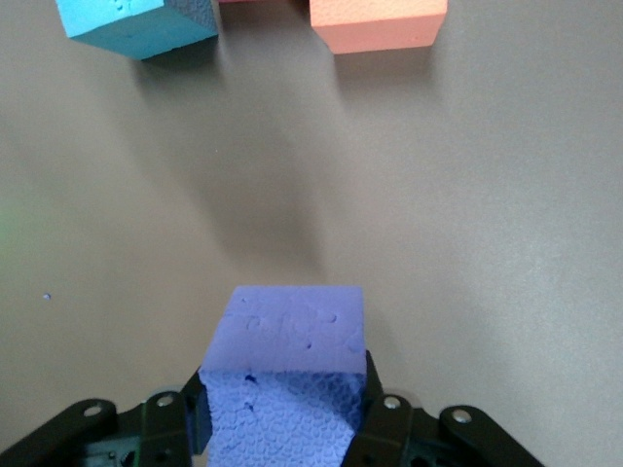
(1) Which is nearer to the camera, would you say: the spot at pixel column 62, row 209 or the purple block located at column 287, row 380? Answer in a sentence.
Solution: The purple block located at column 287, row 380 is closest.
(2) Is the spot at pixel column 287, row 15 nearer to the camera than the spot at pixel column 247, row 362, or the other way round? Answer in a sentence.
Solution: The spot at pixel column 247, row 362 is closer to the camera.
(3) Estimate the distance from the camera to the spot at pixel column 406, row 405. Use inches. Tell me briefly.
Solution: Roughly 4.5 inches from the viewpoint.
(4) How much farther into the scene does the spot at pixel column 67, row 397 lie than the spot at pixel column 145, row 160 (inches)? Tell me briefly.
Solution: Roughly 3.2 inches farther from the camera.
(5) Report the point-to-point distance between the spot at pixel column 62, row 209 and the purple block located at column 287, row 380. Use inches. Tell me briefly.
Solution: About 10.7 inches.
(6) Distance of the spot at pixel column 234, row 118 from the lens (inches)? Tell me briefly.
Solution: 10.0 inches, roughly.
(7) Find the distance between the spot at pixel column 287, row 15 and the spot at pixel column 247, row 362. Use inches. Answer in a sentence.
Solution: It's about 8.1 inches.
(8) Estimate the true distance between the spot at pixel column 145, row 160 and the spot at pixel column 406, row 405. Use inches. Answer in a sentence.
Solution: My estimate is 9.7 inches.
